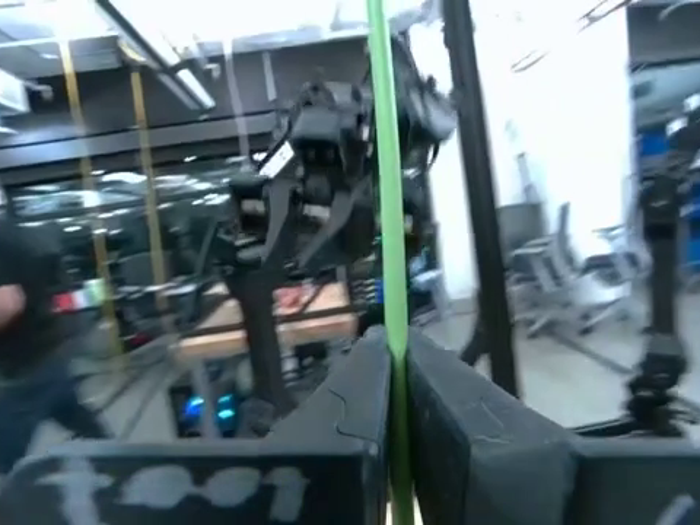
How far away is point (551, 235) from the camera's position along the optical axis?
162.66 inches

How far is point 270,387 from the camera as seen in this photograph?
667 mm

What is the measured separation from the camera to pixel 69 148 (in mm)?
4633

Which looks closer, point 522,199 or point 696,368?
point 696,368

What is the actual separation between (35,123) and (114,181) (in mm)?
907

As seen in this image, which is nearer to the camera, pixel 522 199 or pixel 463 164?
pixel 463 164

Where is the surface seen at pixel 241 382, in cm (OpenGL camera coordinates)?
(-66.3, -73.5, -288.1)

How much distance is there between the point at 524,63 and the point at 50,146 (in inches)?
178.87

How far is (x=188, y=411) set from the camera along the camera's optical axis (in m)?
2.486

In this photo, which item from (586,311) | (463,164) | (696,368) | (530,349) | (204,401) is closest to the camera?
(463,164)

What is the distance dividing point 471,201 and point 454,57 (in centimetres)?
20.8

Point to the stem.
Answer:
[393,219]

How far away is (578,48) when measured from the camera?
13.146 feet

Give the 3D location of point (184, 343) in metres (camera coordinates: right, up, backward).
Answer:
(-0.675, -0.330, -1.926)

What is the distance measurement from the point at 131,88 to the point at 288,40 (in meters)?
1.615

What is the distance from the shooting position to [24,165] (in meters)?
4.602

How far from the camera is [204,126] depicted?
4777 millimetres

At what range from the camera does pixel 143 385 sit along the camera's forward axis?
3980mm
